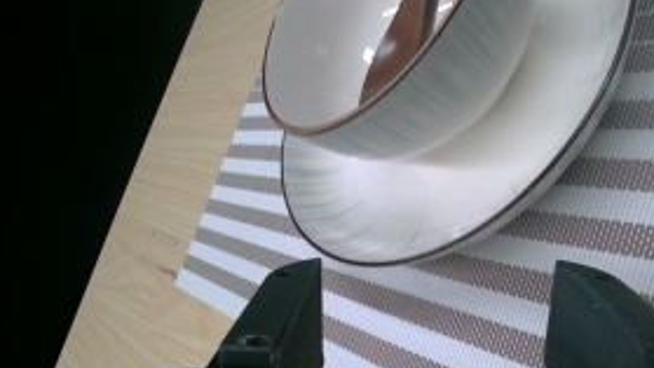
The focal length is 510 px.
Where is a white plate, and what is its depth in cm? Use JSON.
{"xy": [380, 212], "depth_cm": 23.9}
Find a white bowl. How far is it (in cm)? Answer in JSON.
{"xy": [336, 10], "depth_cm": 22.8}
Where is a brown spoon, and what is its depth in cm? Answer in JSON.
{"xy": [409, 31], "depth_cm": 21.8}
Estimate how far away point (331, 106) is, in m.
0.227
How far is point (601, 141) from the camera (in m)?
0.185
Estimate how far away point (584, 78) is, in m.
0.186
